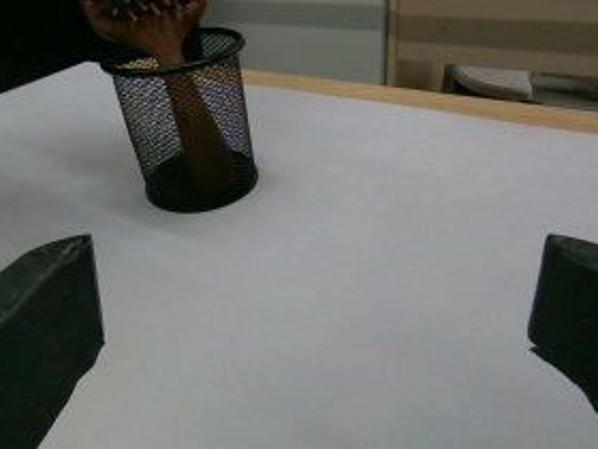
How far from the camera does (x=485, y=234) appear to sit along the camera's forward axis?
27.1 centimetres

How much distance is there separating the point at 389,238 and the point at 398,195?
48mm

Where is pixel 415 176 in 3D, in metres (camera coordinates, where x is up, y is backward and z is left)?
(0.034, -0.328, -0.081)

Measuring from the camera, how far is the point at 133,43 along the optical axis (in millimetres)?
294

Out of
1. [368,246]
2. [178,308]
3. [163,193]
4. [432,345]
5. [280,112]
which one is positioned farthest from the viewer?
[280,112]

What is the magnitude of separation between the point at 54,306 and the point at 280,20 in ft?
5.491

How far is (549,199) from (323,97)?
243 millimetres

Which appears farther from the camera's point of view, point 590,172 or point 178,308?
point 590,172

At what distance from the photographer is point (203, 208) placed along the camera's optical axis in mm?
308

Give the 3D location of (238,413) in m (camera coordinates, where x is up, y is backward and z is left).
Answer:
(-0.077, -0.187, 0.025)

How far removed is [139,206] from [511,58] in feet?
4.342

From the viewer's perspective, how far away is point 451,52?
1.410 meters

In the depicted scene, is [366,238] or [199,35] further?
[199,35]

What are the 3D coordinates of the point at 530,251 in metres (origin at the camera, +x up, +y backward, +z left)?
(-0.014, -0.257, -0.124)

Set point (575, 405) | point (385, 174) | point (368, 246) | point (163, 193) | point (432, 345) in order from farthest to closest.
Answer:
point (385, 174) > point (163, 193) > point (368, 246) > point (432, 345) > point (575, 405)

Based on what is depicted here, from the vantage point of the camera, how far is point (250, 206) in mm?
311

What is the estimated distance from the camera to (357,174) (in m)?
0.337

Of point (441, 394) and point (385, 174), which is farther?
point (385, 174)

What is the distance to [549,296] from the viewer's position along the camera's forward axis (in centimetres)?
9.2

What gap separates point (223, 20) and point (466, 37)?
2.827ft

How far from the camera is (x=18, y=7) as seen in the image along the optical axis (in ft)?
3.078

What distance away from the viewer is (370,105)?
0.439m

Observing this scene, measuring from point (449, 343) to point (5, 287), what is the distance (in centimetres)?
18.6
